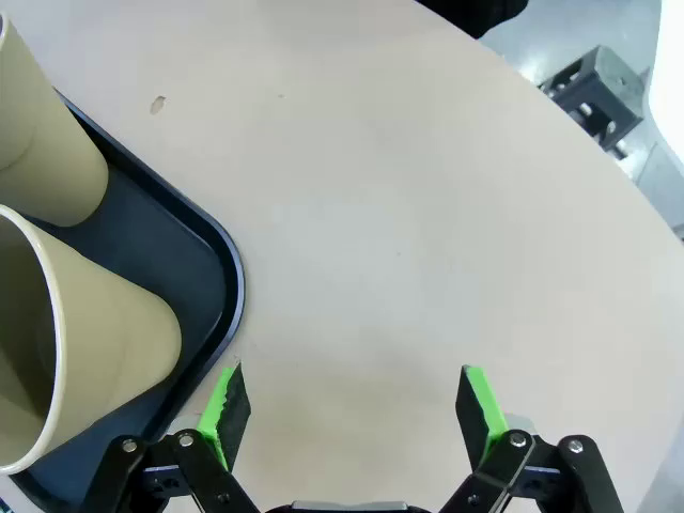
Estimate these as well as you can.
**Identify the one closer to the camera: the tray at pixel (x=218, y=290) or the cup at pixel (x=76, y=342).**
the cup

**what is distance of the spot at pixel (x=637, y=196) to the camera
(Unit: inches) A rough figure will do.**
12 in

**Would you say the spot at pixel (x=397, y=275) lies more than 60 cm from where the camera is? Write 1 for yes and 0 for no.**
0

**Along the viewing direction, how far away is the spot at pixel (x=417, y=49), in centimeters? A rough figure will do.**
30 cm

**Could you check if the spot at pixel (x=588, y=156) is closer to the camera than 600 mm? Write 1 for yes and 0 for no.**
1

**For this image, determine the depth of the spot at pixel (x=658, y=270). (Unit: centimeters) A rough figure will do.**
30 cm

